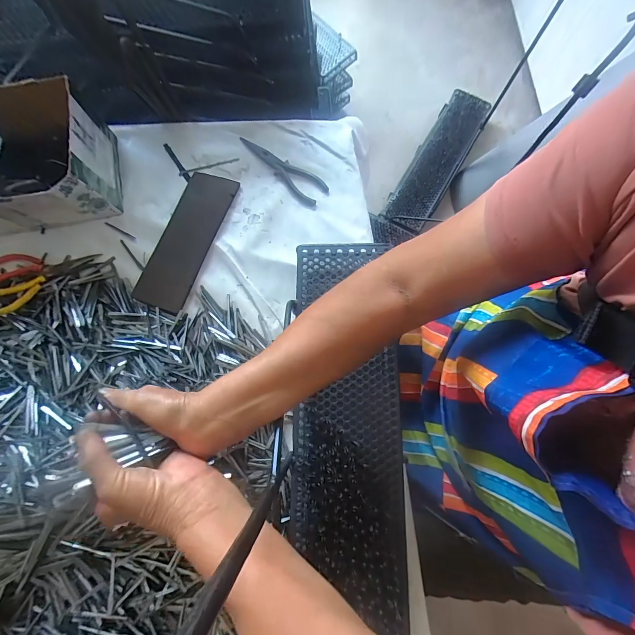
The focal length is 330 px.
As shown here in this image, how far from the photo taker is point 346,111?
1.294 meters

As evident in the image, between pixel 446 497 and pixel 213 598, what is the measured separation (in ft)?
1.451

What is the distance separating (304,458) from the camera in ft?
1.393

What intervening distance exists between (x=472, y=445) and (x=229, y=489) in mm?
254

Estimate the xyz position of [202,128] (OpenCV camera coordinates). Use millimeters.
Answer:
(-215, -353, 625)

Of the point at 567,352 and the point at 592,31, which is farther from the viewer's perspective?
the point at 592,31

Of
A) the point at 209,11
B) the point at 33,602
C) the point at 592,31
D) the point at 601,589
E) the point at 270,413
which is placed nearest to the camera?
the point at 601,589

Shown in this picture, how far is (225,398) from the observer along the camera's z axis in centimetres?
30.5

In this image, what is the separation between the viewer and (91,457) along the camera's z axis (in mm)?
269

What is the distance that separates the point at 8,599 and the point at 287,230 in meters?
0.634

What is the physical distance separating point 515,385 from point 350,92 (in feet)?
4.454

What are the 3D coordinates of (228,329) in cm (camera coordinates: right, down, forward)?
(-14.3, 2.0, 53.7)

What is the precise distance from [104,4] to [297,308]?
0.461 meters

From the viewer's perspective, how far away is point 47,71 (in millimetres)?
567

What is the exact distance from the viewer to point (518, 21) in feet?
4.285

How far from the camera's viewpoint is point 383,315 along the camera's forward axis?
0.987ft

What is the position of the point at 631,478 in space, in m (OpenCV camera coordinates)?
(0.173, 0.088, 0.181)

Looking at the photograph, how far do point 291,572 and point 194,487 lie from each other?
0.339 feet

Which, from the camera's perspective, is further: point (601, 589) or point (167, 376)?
point (167, 376)

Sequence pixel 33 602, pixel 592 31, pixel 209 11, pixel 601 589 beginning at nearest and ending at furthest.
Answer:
1. pixel 601 589
2. pixel 33 602
3. pixel 209 11
4. pixel 592 31

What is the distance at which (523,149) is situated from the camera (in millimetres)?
1046

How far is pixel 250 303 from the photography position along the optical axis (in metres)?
0.554

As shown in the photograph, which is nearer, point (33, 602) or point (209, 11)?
point (33, 602)
